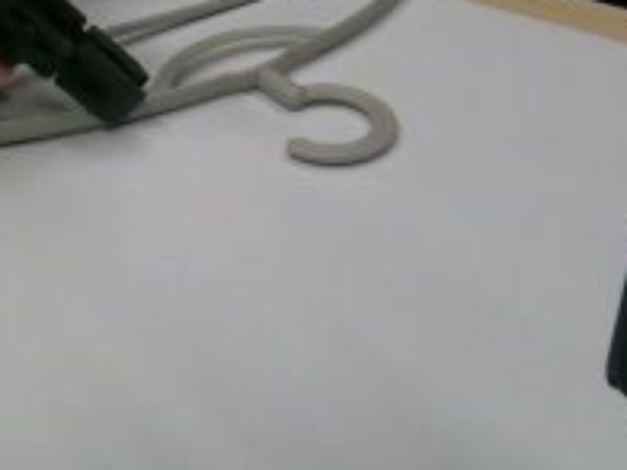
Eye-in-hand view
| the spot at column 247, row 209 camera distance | 0.30 m |
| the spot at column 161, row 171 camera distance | 0.32 m |
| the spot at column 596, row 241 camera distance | 0.30 m |
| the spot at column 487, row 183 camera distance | 0.32 m |
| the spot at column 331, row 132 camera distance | 0.35 m |
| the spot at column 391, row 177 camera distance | 0.33 m |
